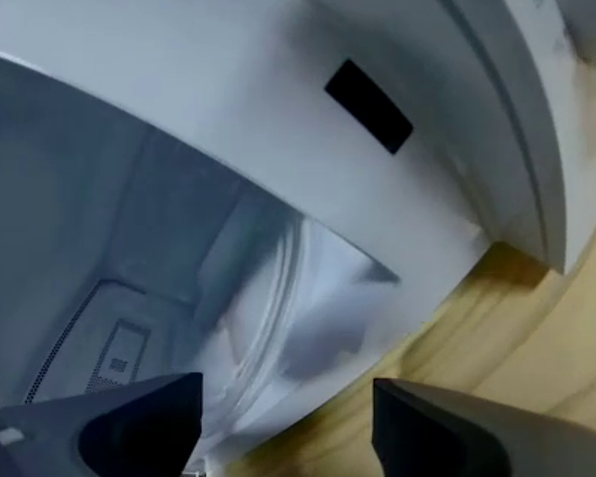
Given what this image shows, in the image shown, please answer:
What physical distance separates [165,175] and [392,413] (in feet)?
1.017

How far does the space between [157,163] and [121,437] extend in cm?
28.6

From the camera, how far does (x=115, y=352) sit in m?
0.235

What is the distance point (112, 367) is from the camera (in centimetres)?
21.5

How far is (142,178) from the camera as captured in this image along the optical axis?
0.817 feet

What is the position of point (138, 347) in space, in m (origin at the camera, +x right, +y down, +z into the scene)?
(-0.236, 0.155, 0.263)

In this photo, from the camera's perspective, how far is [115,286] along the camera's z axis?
309 millimetres

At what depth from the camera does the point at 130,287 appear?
0.324 m

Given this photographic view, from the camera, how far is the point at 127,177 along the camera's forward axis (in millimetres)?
241

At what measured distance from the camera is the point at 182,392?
6.0cm

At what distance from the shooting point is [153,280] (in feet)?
1.081

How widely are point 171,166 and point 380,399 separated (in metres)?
0.301

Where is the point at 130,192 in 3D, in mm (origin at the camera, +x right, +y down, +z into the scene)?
(-214, -66, 252)

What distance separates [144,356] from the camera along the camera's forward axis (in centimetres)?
25.6

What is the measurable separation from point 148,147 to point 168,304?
0.828 ft

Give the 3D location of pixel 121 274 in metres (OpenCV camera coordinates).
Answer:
(-0.289, 0.051, 0.309)
